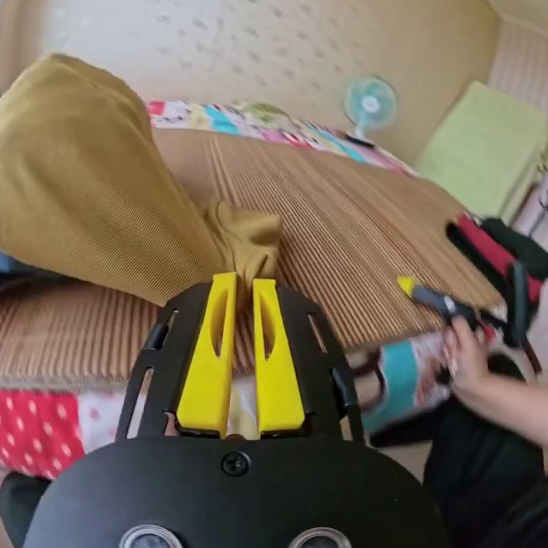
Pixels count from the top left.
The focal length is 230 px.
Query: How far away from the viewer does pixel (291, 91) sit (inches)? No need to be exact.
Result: Approximately 59 in.
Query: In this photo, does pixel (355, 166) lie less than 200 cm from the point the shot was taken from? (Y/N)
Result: Y.
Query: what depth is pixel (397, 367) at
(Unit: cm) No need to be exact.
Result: Estimated at 28 cm.
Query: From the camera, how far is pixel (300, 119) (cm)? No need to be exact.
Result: It's roughly 167 cm from the lens.
